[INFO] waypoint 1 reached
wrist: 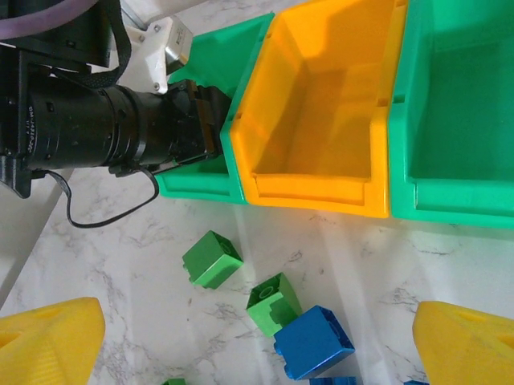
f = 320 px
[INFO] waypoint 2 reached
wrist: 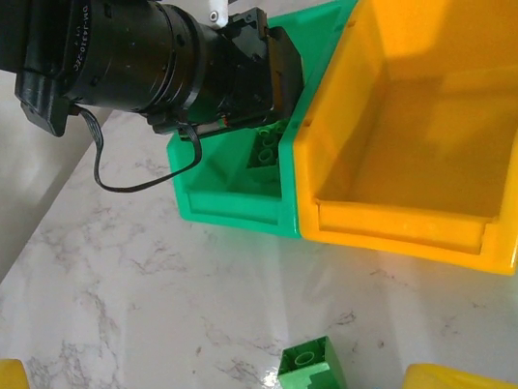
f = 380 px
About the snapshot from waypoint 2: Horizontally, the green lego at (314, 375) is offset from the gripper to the right.
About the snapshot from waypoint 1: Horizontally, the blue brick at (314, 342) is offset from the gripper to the right.
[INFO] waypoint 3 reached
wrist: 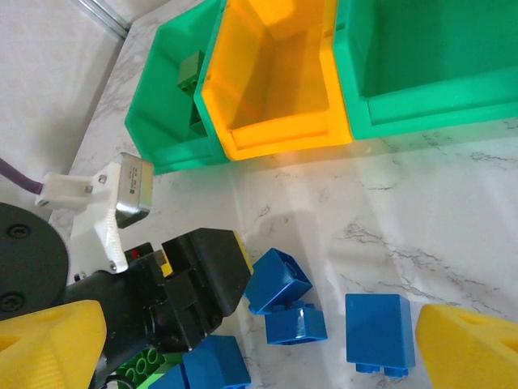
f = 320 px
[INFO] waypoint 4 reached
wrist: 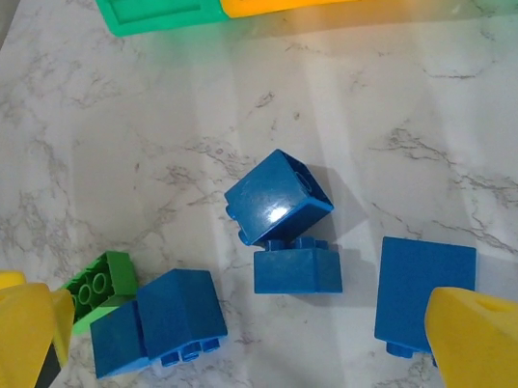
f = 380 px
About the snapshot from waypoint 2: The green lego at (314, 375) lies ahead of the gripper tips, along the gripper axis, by 3.7 inches.
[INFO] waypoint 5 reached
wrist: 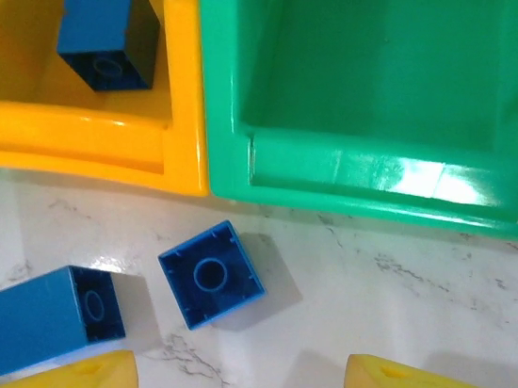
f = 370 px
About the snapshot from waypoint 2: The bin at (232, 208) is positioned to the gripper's right.
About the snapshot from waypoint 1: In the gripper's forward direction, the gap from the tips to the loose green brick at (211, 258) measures 6.2 inches.
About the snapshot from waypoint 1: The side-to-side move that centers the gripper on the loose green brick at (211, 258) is 1.6 inches left.
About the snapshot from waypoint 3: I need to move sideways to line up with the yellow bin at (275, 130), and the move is 0.4 inches right.
